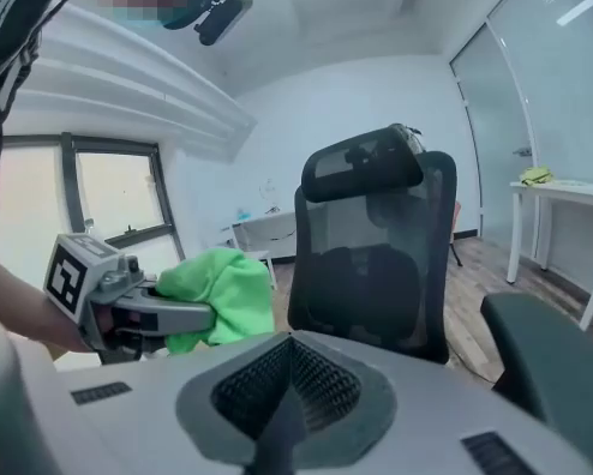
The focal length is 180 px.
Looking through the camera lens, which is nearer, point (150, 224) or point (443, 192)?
point (443, 192)

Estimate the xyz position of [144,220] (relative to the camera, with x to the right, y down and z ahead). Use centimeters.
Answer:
(-144.2, -17.6, 142.2)

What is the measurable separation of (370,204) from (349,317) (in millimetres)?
327

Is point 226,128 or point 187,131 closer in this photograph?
point 187,131

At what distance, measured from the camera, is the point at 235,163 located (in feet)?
7.985

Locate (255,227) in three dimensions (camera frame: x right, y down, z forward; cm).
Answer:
(-50.3, -12.6, 217.3)

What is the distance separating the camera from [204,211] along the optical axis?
1865mm

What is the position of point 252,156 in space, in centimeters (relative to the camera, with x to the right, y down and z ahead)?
(-59.9, -112.2, 235.8)

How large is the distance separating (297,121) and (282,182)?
827mm

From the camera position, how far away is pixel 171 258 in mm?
1670

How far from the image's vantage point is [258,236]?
221.7cm

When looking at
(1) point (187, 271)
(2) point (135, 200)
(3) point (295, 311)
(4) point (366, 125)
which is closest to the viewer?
(1) point (187, 271)

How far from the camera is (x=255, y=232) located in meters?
2.198

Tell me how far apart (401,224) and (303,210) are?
12.97 inches

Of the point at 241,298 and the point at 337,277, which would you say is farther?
the point at 337,277

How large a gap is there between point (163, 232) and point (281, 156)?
1670 mm

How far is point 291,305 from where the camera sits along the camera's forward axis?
599 mm

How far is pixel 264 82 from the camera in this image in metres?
2.098

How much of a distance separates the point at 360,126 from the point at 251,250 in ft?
6.815

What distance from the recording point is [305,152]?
219.6 centimetres

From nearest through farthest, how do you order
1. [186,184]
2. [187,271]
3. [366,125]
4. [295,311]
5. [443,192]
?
1. [187,271]
2. [443,192]
3. [295,311]
4. [186,184]
5. [366,125]

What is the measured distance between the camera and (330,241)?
1.815 feet

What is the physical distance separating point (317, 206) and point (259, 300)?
0.460 m
